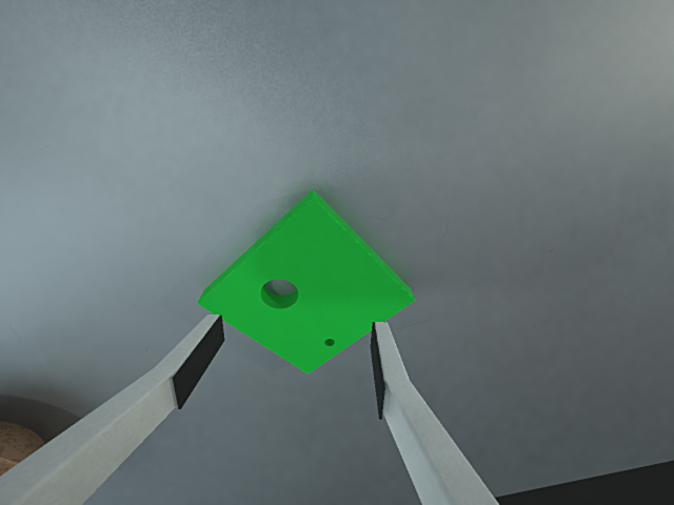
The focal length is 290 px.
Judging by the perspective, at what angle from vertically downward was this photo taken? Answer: 30 deg.
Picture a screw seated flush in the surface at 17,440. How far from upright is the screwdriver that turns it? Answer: 44 deg.
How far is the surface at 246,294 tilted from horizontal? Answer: 0 deg.
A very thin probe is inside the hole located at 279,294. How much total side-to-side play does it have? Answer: 17 mm.
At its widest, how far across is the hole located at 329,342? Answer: 5 mm.
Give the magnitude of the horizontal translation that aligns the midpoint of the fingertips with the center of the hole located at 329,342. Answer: 49 mm.
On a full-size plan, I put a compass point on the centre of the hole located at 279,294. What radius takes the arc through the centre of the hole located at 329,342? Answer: 40 mm.
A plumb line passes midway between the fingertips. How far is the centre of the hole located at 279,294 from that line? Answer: 18 mm.
